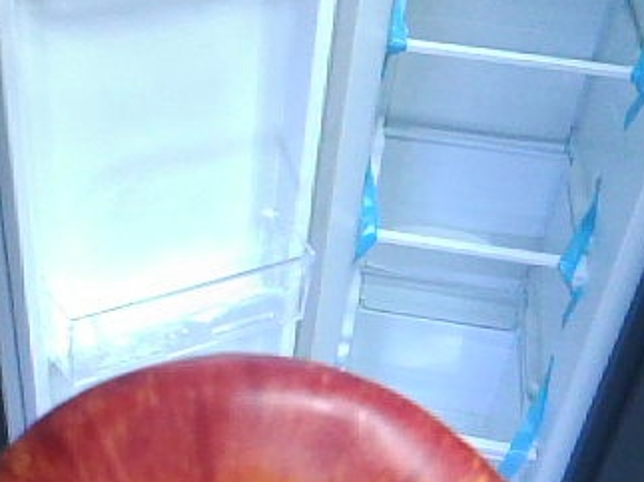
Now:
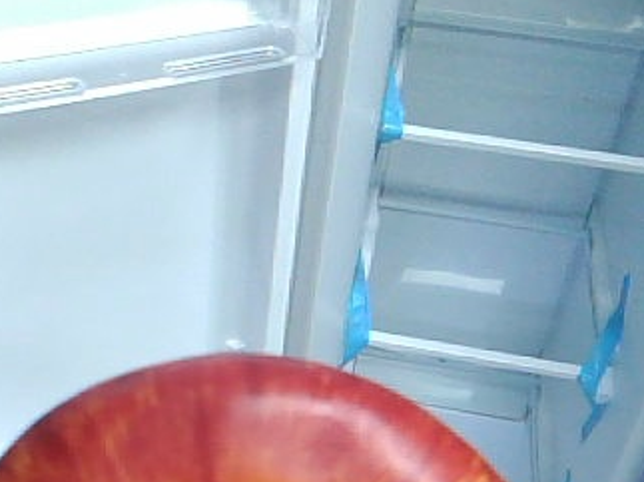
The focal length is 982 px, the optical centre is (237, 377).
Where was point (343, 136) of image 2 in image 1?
[360, 36]
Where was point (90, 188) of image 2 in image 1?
[162, 62]
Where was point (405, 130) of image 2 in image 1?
[409, 43]
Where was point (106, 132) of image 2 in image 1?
[176, 15]
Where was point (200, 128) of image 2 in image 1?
[248, 16]
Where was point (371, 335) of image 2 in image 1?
[380, 233]
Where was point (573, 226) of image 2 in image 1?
[553, 149]
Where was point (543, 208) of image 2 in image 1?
[527, 133]
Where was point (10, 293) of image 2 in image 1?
[97, 149]
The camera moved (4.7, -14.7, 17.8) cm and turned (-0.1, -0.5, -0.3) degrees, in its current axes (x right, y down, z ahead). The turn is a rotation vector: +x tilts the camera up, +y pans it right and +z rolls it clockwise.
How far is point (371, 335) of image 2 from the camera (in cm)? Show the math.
In image 1: (380, 233)
Lens distortion: small
Without the rotation = (380, 233) rotated by (0.1, 0.5, 0.3) degrees = (390, 232)
Shift in y = 232 - 335 = -103 px
Pixels from centre = 232 - 377 = -145 px
Depth = (focal length × move down - pixels from centre × move ahead) / shift = (982 × (-14.7) - (-145) × 17.8) / (-103) = (-14435.4 - (-2581)) / (-103) = -11854.4 / (-103) = 115.1 cm
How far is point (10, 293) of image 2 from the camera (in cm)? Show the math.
In image 1: (97, 149)
Lens distortion: small
Without the rotation = (97, 149) rotated by (0.1, 0.5, 0.3) degrees = (107, 147)
Shift in y = 147 - 293 = -146 px
Pixels from centre = 147 - 377 = -230 px
Depth = (focal length × move down - pixels from centre × move ahead) / shift = (982 × (-14.7) - (-230) × 17.8) / (-146) = (-14435.4 - (-4094)) / (-146) = -10341.4 / (-146) = 70.8 cm
